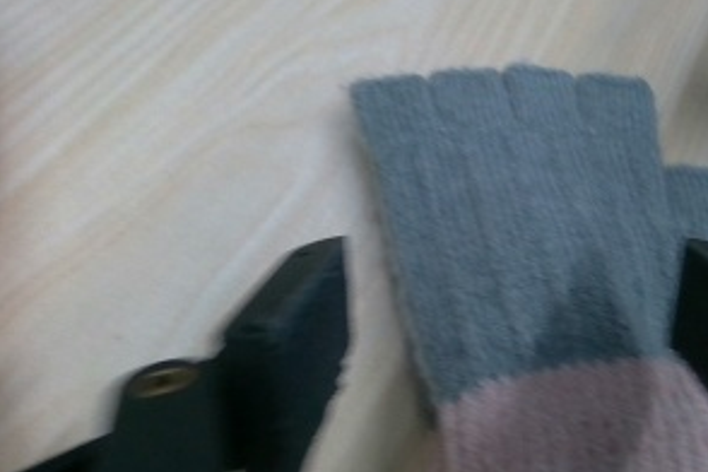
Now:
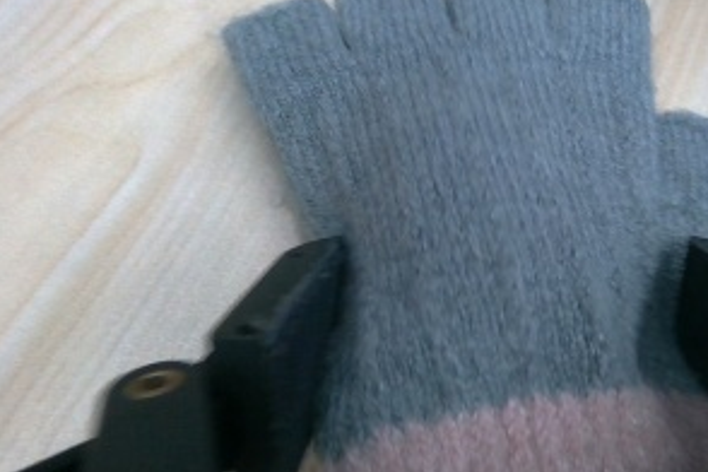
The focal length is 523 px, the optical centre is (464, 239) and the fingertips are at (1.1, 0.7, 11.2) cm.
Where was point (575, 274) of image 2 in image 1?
[603, 281]
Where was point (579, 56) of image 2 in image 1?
[602, 131]
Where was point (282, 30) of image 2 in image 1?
[395, 95]
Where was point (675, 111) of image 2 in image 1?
[676, 165]
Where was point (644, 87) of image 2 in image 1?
[652, 149]
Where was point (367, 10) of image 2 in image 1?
[454, 93]
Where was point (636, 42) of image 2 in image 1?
[645, 117]
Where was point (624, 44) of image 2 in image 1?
[635, 119]
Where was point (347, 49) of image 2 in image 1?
[440, 119]
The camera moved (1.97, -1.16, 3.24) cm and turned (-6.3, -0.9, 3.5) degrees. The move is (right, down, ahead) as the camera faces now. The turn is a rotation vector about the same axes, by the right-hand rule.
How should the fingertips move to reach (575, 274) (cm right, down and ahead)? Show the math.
Same point in image 1: (603, 281)
Lens distortion: small
Without the rotation = (603, 281) rotated by (6.3, 0.9, -3.5) degrees = (612, 215)
Disparity in y = 215 − 274 = -59 px
Pixels from centre = 215 − 239 = -24 px
Depth = (focal length × move down − pixels from centre × move ahead) / disparity = (523 × (-1.16) − (-24) × 3.24) / (-59) = (-606.68 − (-77.76)) / (-59) = -528.92 / (-59) = 9.0 cm
Right of the camera = (x − centre x) × depth / focal length = (575 − 464) × 9.0 / 523 = 1.9 cm
Down from the camera = (y − centre y) × depth / focal length = (274 − 239) × 9.0 / 523 = 0.6 cm
From the fingertips = (right, down, depth) − fingertips = (1.9, 0.6, 9.0) − (1.1, 0.7, 11.2) = (0.8, -0.1, -2.2) cm
Between the fingers? yes
